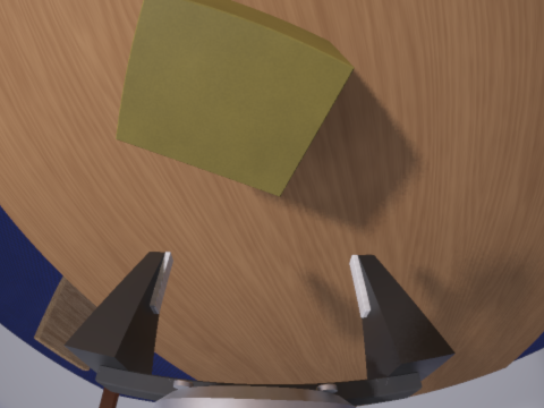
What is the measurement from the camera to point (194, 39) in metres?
0.077

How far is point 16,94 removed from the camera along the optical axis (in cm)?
13.4

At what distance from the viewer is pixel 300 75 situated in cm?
8.4

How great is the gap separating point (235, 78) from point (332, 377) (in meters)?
0.487

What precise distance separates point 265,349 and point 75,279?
0.242 meters

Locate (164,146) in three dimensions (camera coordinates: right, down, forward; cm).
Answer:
(-3.9, -2.1, 10.1)

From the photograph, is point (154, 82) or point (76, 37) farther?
point (76, 37)

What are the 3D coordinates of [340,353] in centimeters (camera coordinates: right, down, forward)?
(9.1, 19.6, 35.0)

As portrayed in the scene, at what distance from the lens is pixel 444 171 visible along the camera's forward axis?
16.7cm

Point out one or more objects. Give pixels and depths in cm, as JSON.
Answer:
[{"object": "block", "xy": [228, 88], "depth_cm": 8.7}]

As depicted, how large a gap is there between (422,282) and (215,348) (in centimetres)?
26.3

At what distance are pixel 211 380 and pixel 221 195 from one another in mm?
427

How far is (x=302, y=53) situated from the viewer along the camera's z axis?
79 millimetres

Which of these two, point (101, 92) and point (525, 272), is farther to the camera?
point (525, 272)

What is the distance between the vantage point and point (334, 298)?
0.259m

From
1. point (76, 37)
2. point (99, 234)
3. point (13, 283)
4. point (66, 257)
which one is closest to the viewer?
point (76, 37)

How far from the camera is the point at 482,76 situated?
12.5cm

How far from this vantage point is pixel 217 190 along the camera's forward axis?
7.20 inches
